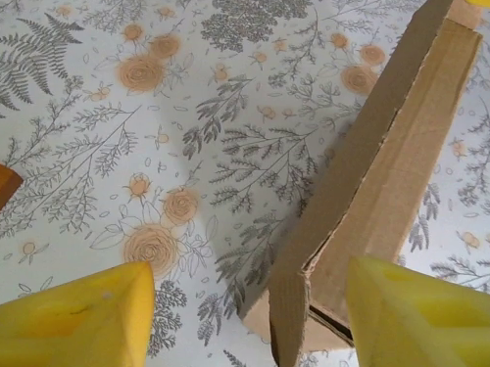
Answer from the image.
Give the distance from the end effector fingertips to the box at (397, 167). I need it in centimeters. Use a full sentence. Answer: The gap from the gripper tips to the box at (397, 167) is around 11.0 centimetres.
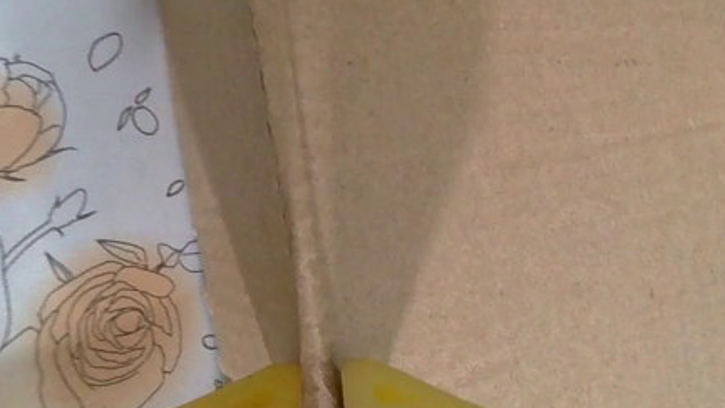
Give the distance from the end effector fingertips to the box at (506, 124). I need it in centimeters. Use a full sentence. Answer: The gap from the gripper tips to the box at (506, 124) is around 5.5 centimetres.
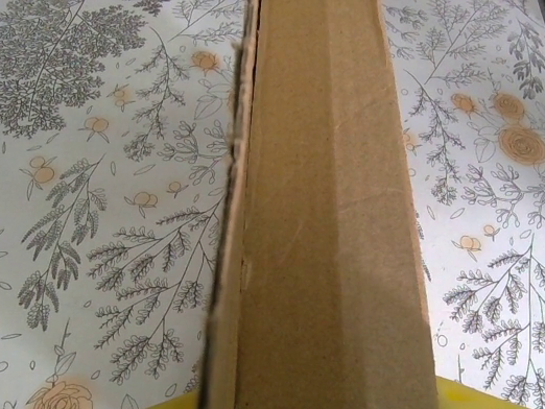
Give the distance from the end effector fingertips to the box at (320, 209). I need it in centimeters. Use a full sentence. Answer: The gap from the gripper tips to the box at (320, 209) is around 4.4 centimetres.
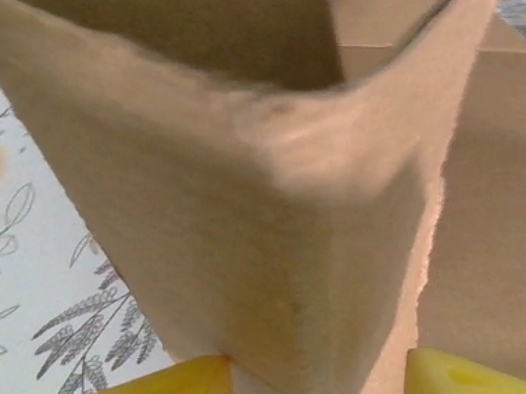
Give the distance from the end effector fingertips to the paper box at (208, 113). I need it in centimeters. Use a full sentence. Answer: The gap from the gripper tips to the paper box at (208, 113) is around 6.0 centimetres.
